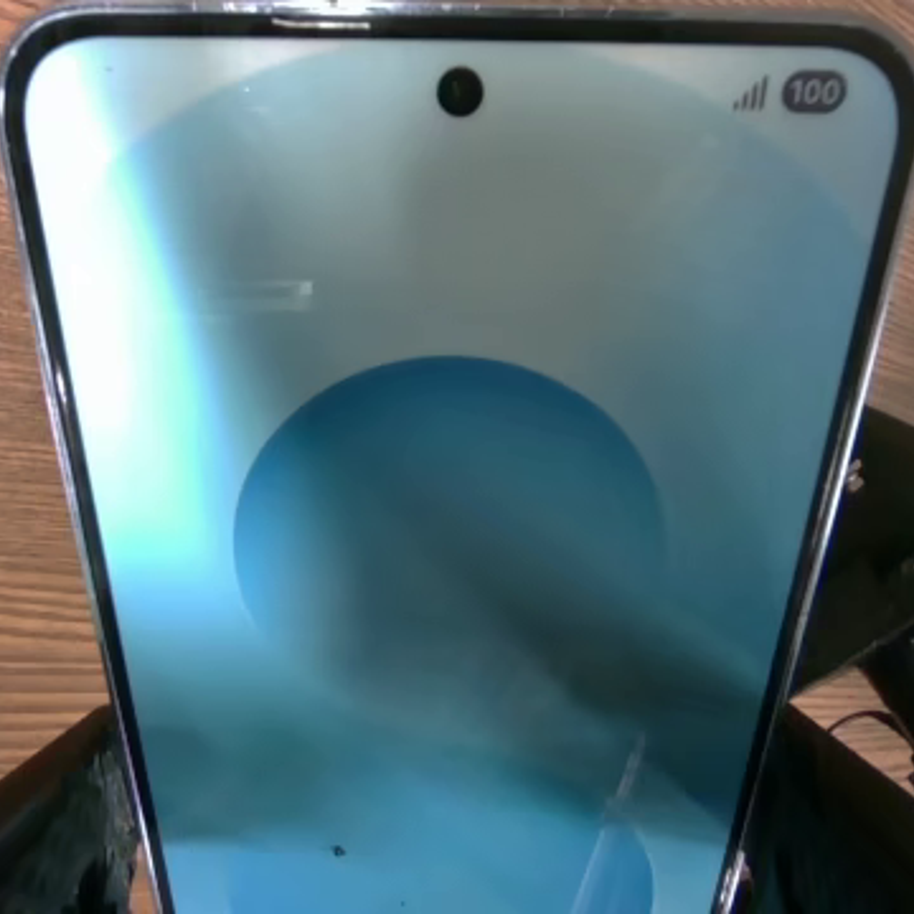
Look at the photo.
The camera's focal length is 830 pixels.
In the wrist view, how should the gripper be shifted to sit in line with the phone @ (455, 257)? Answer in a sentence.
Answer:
Aligning the claw with the phone in the gripper frame takes 0.2 centimetres to the right and 5.8 centimetres up.
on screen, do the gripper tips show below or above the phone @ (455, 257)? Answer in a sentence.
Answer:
In the picture, the gripper tips are below the phone @ (455, 257).
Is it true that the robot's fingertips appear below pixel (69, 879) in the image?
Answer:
No.
